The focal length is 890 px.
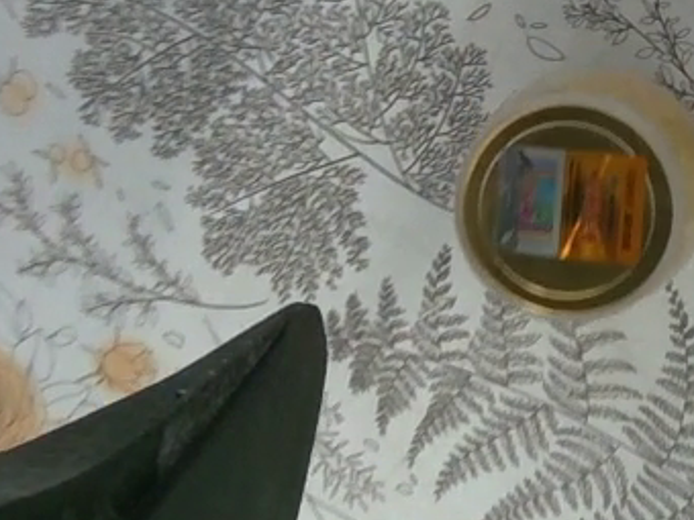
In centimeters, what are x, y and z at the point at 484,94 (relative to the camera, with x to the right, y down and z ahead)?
(3.9, -4.6, 24.3)

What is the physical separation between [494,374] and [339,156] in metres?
0.078

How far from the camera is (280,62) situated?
0.265 meters

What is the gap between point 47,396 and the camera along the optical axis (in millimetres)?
318

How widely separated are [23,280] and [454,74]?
6.31 inches

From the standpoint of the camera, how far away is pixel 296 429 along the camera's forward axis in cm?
13.6

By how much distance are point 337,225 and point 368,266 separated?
0.015 m

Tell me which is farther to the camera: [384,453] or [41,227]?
[41,227]

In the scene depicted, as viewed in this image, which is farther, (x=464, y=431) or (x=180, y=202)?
(x=180, y=202)

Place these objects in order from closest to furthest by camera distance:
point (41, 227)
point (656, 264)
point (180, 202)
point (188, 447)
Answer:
point (188, 447)
point (656, 264)
point (180, 202)
point (41, 227)

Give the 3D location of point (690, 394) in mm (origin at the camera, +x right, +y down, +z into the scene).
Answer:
(96, 38, 235)

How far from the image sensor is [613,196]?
142mm

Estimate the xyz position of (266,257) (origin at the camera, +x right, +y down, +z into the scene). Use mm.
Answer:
(-23, -1, 278)

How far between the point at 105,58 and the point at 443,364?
14.0 centimetres

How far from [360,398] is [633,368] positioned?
8.3cm

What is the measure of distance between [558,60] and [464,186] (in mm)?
98

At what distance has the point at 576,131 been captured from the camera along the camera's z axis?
0.143 m

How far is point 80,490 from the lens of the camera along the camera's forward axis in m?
0.080

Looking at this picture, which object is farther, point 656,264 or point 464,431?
point 464,431

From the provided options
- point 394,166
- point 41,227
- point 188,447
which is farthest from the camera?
point 41,227

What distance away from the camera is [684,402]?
236 mm

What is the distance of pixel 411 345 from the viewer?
0.265 metres

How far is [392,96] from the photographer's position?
0.253 m
